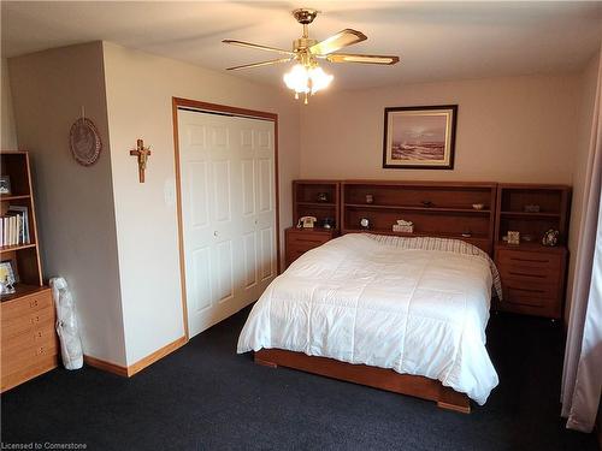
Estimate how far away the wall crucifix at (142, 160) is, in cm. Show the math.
Opposite edges: (138, 139), (143, 183)
True size ≈ 31.6 cm
Size in the image = √((143 - 138)² + (183 - 139)²) = 44 px
Focal length ≈ 420 px
Depth = focal length × true size / size in the image = 420 × 31.6 / 44 = 301.6 cm
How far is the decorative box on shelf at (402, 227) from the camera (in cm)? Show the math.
Opposite edges: (392, 225), (414, 227)
True size ≈ 24.2 cm
Size in the image = √((414 - 392)² + (227 - 225)²) = 22 px
Depth = focal length × true size / size in the image = 420 × 24.2 / 22 = 462.0 cm
